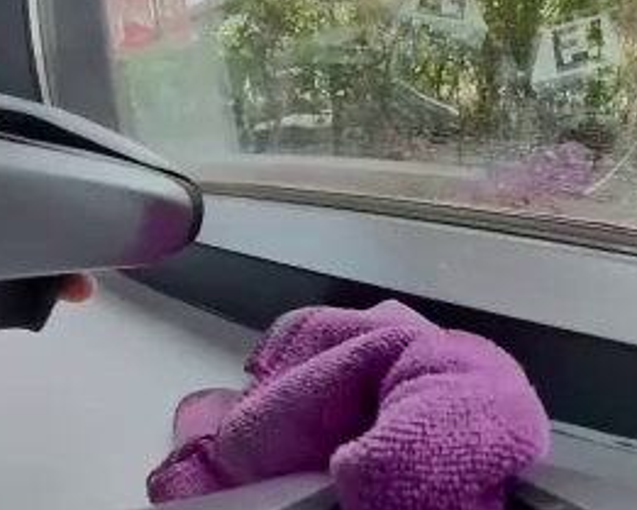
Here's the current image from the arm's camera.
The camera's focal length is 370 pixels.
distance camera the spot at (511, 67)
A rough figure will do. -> Approx. 153 mm
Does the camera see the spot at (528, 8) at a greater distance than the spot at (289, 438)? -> Yes
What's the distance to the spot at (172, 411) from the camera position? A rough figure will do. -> Approx. 178 mm
